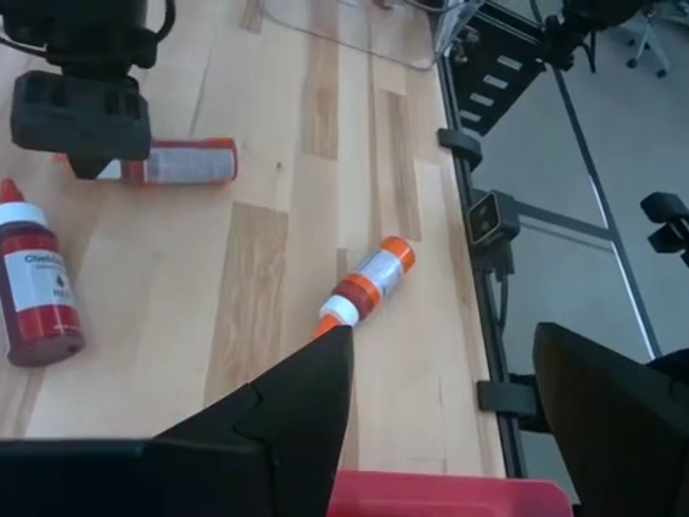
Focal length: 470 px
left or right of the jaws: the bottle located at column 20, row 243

left

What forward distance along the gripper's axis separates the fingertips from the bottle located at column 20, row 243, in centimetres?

roughly 15.6 centimetres

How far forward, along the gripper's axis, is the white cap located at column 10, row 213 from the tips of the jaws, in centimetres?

roughly 17.0 centimetres

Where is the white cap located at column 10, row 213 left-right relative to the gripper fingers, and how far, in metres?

0.247 metres to the left

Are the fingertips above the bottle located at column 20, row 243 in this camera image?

no

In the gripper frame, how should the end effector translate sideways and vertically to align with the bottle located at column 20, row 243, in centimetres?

23.4 centimetres to the left, 2.4 centimetres down

